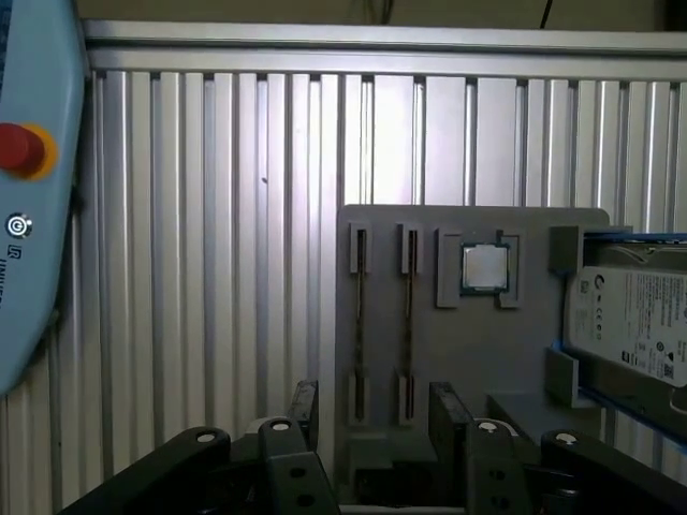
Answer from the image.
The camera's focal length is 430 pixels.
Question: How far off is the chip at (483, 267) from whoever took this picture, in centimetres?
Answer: About 30.7 centimetres.

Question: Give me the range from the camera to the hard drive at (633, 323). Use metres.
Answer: 0.246 metres.

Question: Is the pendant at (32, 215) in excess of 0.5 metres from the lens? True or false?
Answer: false

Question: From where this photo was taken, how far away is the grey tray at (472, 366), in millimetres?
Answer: It's about 323 millimetres away.

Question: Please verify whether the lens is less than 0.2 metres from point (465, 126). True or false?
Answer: false

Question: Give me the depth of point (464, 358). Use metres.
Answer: 0.323 metres or so.

